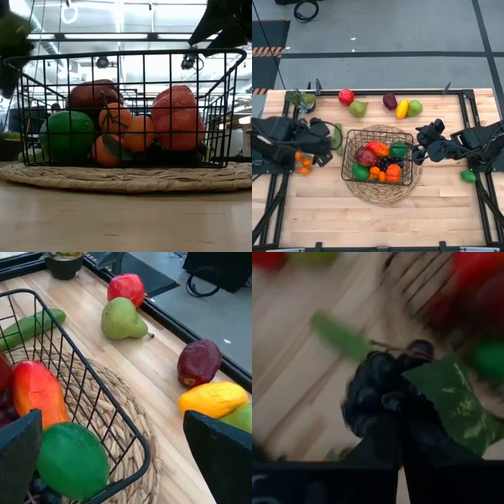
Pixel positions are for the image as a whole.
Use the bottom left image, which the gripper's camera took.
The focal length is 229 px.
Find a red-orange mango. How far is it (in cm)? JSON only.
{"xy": [36, 392], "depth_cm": 26.6}
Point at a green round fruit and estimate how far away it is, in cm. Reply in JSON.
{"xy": [73, 458], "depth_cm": 21.0}
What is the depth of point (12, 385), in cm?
28.5
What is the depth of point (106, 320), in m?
0.432
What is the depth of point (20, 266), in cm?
59.1
